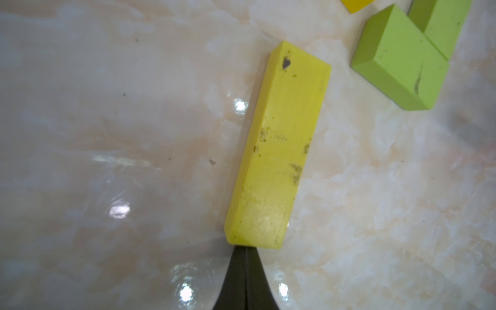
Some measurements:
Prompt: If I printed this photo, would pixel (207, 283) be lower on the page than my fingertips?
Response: yes

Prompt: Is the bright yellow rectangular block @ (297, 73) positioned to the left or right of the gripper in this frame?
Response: right

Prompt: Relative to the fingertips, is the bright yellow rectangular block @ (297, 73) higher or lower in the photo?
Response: higher

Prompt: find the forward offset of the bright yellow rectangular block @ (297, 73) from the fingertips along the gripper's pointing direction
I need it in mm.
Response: 21

